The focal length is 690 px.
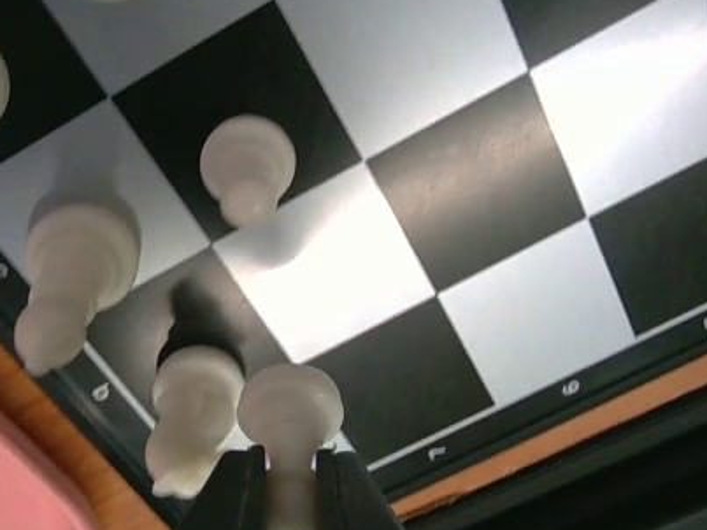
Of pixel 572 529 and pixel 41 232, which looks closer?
pixel 41 232

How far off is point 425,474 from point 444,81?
0.283 feet

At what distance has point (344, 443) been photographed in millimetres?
148

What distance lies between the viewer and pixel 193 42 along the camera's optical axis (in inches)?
4.21

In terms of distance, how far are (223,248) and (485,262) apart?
0.049 m

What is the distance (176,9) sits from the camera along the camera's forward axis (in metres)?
0.104

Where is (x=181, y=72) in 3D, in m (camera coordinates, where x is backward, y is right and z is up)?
(-0.109, -0.028, 0.031)

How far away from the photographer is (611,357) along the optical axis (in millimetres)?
148

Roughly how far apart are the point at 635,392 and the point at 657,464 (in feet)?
0.183

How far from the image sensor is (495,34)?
0.373 ft

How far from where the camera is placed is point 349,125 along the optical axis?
0.384 ft

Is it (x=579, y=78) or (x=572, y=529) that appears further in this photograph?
(x=572, y=529)

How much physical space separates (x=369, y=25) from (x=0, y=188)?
0.068 m

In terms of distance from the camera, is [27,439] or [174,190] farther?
[27,439]

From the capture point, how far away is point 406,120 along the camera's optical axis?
0.118 m

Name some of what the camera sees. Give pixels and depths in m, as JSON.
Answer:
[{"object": "white pawn", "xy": [290, 415], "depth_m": 0.102}]

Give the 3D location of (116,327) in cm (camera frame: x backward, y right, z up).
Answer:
(-12.8, -4.5, -1.2)

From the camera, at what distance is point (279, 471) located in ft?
0.319
